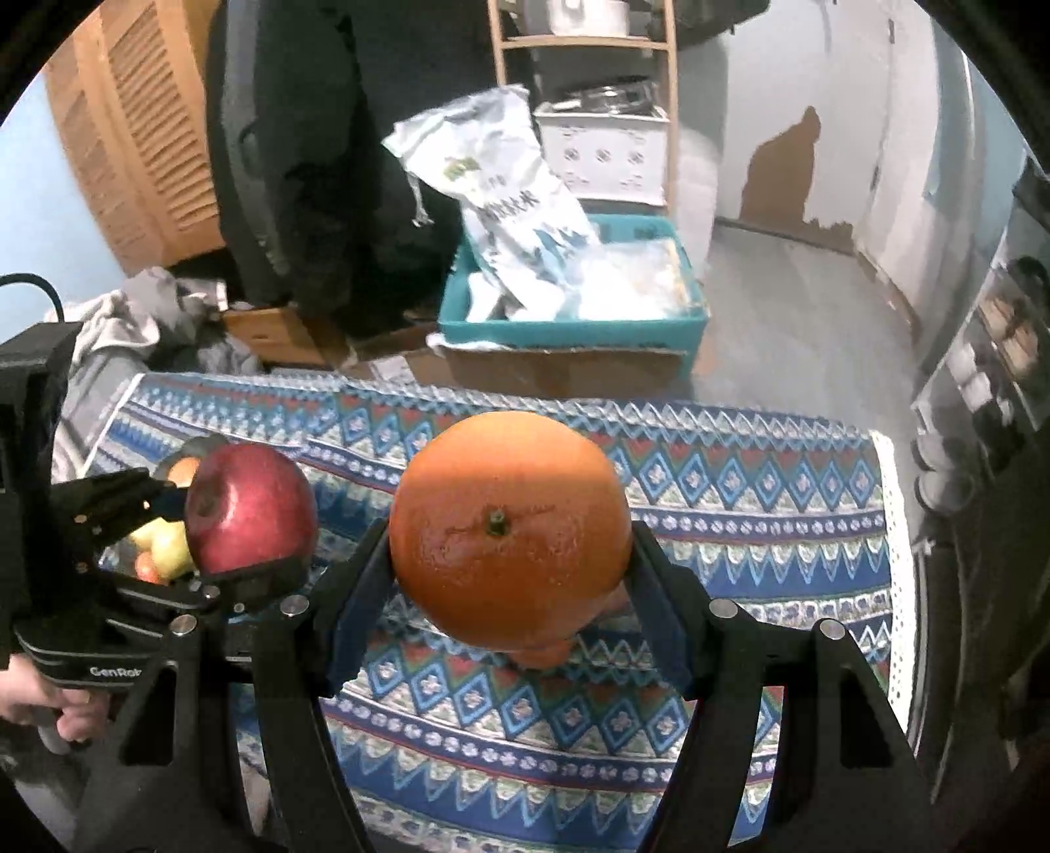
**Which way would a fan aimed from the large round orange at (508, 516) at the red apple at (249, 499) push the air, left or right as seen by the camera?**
left

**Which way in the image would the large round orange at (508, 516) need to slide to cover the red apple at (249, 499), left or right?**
left

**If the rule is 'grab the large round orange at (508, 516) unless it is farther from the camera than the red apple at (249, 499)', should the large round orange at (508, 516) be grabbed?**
yes

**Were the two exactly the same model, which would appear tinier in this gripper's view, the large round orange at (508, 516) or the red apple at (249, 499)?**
the red apple

